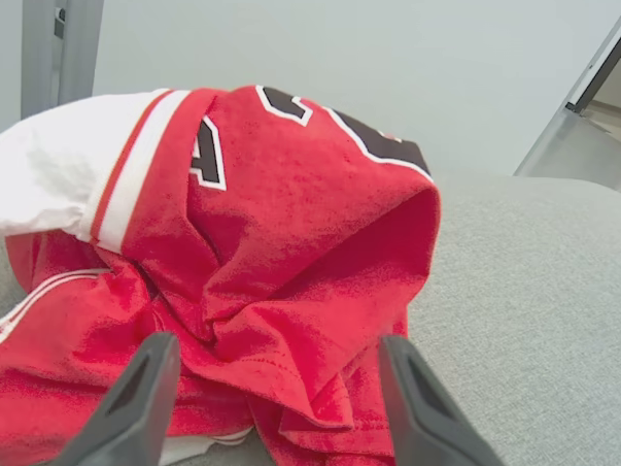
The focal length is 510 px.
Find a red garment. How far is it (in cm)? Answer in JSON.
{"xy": [262, 219], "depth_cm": 18.6}
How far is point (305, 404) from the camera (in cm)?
18.6
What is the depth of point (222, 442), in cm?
22.0
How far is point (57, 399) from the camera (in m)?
0.183
